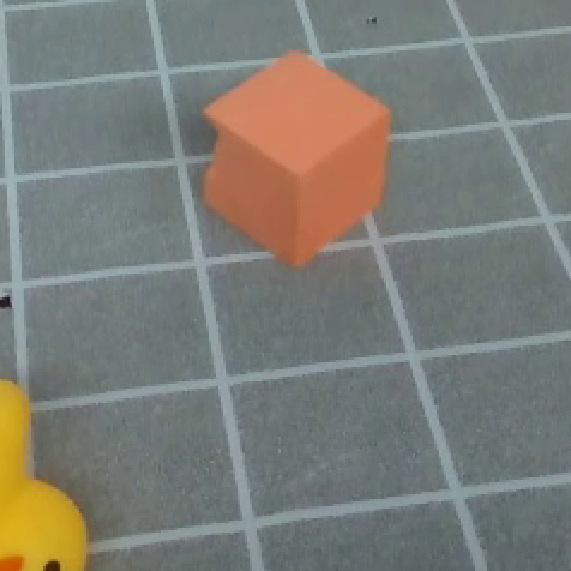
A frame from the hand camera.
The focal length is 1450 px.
Q: Looking at the orange cube @ (298, 152), how wide is it, in centimetres? Digits only.
A: 5.5
Q: Let me know the depth of the orange cube @ (298, 152). Report lengths in centimetres. Digits only.
A: 37.6
